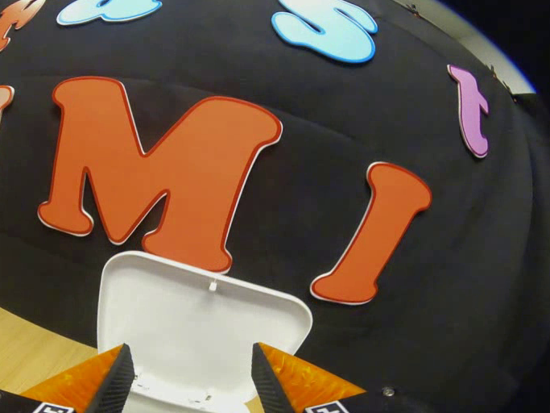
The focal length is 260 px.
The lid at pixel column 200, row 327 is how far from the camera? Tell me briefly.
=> Roughly 18.7 centimetres from the viewpoint.
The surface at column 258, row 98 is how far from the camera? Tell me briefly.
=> Roughly 33.4 centimetres from the viewpoint.
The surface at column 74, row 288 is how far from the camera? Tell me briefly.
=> Roughly 36.1 centimetres from the viewpoint.
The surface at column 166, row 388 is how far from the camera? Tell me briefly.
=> Roughly 19.6 centimetres from the viewpoint.
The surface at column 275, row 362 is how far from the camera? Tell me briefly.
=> Roughly 11.0 centimetres from the viewpoint.
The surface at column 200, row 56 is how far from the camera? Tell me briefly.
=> Roughly 30.4 centimetres from the viewpoint.
